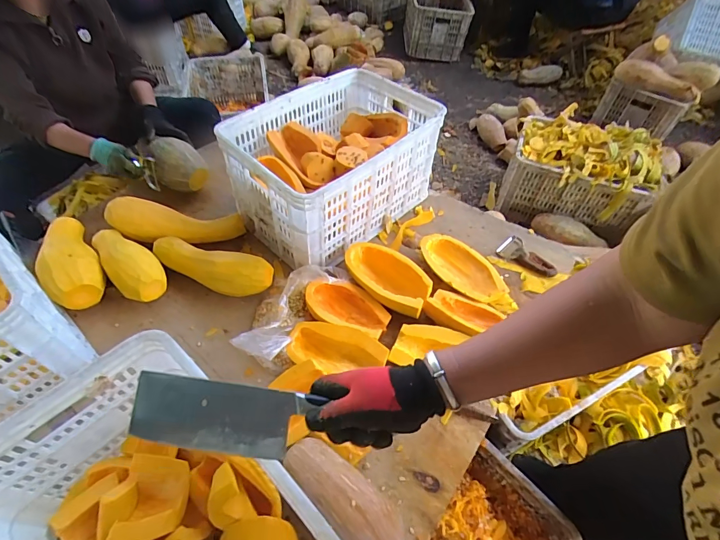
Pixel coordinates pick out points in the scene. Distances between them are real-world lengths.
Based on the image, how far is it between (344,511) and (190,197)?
3.362 ft

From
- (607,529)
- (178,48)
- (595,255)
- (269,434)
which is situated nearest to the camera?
(269,434)

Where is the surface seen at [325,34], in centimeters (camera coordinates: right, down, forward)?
(-22.1, -149.1, 247.1)

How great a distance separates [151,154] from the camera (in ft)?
3.78

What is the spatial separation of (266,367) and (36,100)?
3.364ft

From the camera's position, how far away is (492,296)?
39.74 inches

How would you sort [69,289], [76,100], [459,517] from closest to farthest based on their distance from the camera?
1. [459,517]
2. [69,289]
3. [76,100]

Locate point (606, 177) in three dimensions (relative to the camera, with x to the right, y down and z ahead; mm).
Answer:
(923, -345, 1464)

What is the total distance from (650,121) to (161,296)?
7.574 feet

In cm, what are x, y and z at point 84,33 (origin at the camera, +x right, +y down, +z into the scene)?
(-78.8, -67.6, 111.8)

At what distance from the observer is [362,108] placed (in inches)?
52.21

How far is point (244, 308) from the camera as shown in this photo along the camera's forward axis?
3.382ft

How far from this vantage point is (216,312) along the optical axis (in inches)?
39.96

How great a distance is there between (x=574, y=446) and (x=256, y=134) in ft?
4.26

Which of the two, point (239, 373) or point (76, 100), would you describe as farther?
point (76, 100)

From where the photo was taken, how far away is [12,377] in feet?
2.40

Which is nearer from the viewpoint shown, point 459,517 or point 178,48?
point 459,517

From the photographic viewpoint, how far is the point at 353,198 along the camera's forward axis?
991 millimetres

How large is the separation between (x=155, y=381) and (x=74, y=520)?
0.38m

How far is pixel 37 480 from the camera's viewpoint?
0.65m

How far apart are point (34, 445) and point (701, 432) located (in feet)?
2.68

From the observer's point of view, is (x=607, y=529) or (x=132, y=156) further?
(x=132, y=156)

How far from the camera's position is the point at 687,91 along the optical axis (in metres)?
1.81
